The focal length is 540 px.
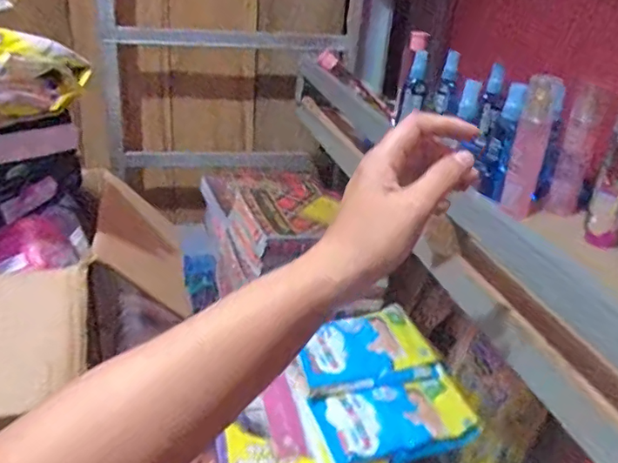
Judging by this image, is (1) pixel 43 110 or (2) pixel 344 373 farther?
(2) pixel 344 373

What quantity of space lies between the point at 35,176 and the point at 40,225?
6.1cm

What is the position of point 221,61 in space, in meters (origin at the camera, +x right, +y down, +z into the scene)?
(-0.185, -0.359, 1.130)

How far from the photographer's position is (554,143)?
66.3 cm

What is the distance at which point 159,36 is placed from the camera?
3.429ft

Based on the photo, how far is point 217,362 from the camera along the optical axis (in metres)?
0.30

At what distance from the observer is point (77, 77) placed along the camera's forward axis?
0.52 metres

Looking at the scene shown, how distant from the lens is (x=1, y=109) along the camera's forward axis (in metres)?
0.47

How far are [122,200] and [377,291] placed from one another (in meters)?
0.43

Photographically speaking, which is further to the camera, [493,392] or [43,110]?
[493,392]

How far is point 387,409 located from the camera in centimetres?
75.6

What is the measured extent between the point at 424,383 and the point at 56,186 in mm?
577

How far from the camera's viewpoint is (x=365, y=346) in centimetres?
82.9

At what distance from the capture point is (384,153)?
343 mm

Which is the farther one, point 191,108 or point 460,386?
point 191,108

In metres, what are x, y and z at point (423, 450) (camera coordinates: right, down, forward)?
(0.154, 0.295, 0.722)

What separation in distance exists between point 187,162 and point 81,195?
0.52 meters

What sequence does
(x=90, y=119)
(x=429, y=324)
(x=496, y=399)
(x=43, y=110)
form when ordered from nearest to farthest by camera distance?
(x=43, y=110)
(x=496, y=399)
(x=429, y=324)
(x=90, y=119)

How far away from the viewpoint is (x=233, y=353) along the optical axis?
30.2 cm

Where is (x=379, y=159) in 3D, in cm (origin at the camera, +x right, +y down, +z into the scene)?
(4.5, -4.6, 34.3)

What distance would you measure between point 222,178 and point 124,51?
31.4cm

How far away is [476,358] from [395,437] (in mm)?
160

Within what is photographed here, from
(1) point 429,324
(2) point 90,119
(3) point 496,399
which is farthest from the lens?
(2) point 90,119
